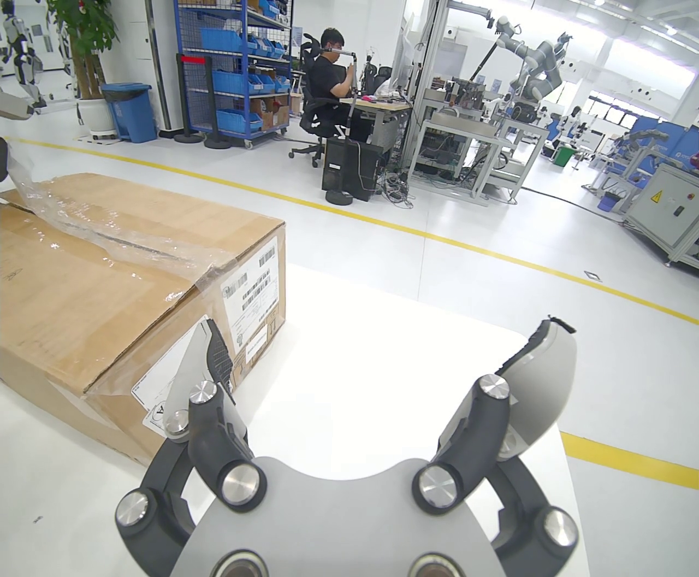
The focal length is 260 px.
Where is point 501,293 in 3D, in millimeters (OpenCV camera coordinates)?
(978, 4, 1626)

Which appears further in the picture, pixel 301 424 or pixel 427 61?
pixel 427 61

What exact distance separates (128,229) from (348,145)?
7.664ft

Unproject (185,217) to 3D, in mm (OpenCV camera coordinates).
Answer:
(-174, -83, 287)

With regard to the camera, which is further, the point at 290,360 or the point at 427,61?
the point at 427,61

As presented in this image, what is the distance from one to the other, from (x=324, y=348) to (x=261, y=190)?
2231mm

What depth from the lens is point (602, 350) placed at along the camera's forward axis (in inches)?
54.25

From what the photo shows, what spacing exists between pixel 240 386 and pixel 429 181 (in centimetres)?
337.7

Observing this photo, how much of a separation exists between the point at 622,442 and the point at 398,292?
1.133 metres

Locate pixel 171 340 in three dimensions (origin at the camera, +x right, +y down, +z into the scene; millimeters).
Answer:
(-128, 35, 197)

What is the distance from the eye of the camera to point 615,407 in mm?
1115

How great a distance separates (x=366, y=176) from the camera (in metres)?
2.380

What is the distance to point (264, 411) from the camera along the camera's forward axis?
31.3 centimetres

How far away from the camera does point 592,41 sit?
159.53 inches

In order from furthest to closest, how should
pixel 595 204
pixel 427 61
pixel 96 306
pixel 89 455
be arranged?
pixel 595 204
pixel 427 61
pixel 89 455
pixel 96 306

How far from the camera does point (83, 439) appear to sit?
10.21 inches

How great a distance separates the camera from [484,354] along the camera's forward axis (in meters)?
0.422

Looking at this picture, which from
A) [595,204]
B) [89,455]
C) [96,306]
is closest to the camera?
[96,306]

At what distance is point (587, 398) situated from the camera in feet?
3.738

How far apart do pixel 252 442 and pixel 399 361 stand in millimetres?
216

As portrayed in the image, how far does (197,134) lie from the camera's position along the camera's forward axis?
3.115 metres

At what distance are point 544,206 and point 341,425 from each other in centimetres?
387.5

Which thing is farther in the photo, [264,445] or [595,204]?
[595,204]
